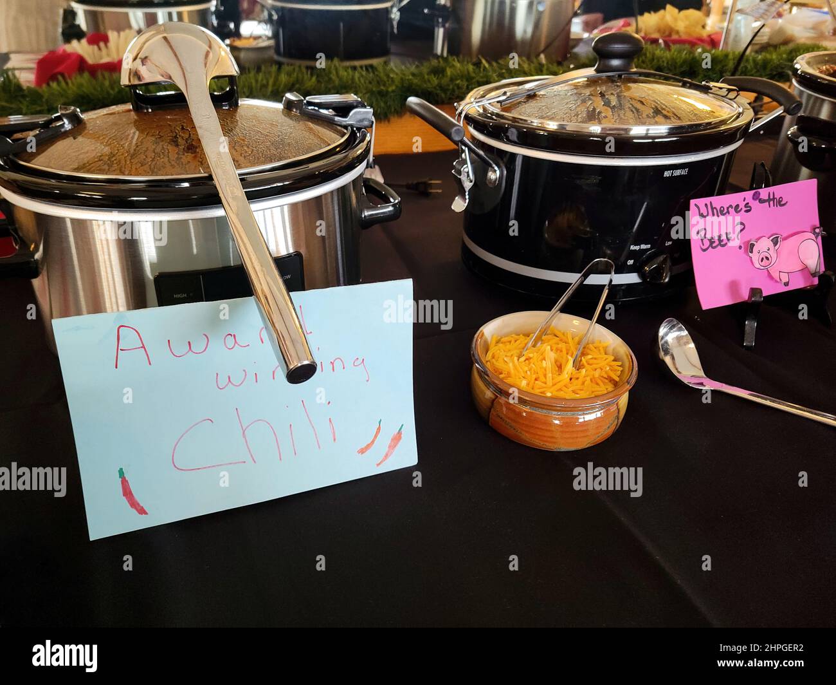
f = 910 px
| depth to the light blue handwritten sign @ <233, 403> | 72.1 cm. |
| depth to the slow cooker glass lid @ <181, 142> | 77.2 cm. |
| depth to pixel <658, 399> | 89.5 cm. |
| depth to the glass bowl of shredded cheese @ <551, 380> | 80.2 cm. |
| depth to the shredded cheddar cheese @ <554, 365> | 82.1 cm. |
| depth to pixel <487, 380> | 80.6 cm. |
